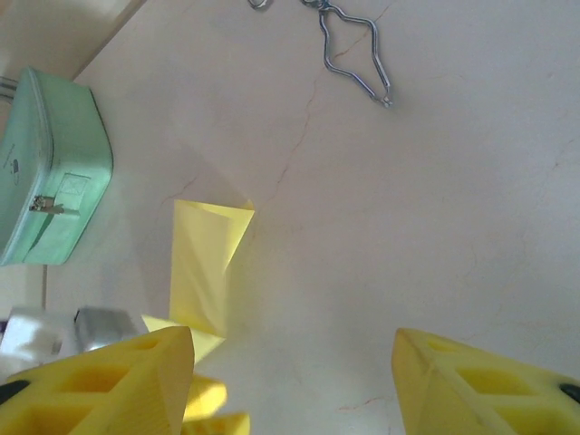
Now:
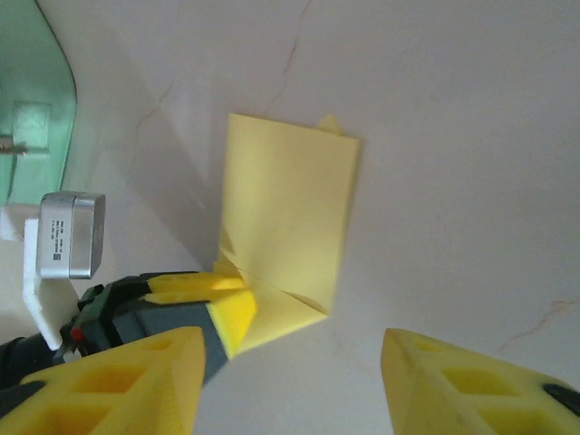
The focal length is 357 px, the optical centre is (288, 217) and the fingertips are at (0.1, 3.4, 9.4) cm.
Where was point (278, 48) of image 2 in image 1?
[275, 168]
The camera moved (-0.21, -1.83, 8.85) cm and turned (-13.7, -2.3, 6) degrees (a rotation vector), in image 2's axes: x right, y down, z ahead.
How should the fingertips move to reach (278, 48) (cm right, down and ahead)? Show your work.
Match in image 1: (275, 168)
Lens distortion: small
Without the rotation = (275, 168) rotated by (13.7, 2.3, -6) degrees = (279, 78)
Disparity in y = 78 - 48 = 30 px
Pixels from centre = 78 - 217 = -139 px
Depth = (focal length × move down - pixels from centre × move ahead) / disparity = (357 × (-1.83) - (-139) × 8.85) / 30 = (-653.31 - (-1230.15)) / 30 = 576.84 / 30 = 19.2 cm
Right of the camera = (x - centre x) × depth / focal length = (278 - 288) × 19.2 / 357 = -0.5 cm
Down from the camera = (y - centre y) × depth / focal length = (48 - 217) × 19.2 / 357 = -9.1 cm
Offset = (right, down, depth) - fingertips = (-0.5, -9.1, 19.2) - (0.1, 3.4, 9.4) = (-0.6, -12.5, 9.8) cm
Between the fingers? no
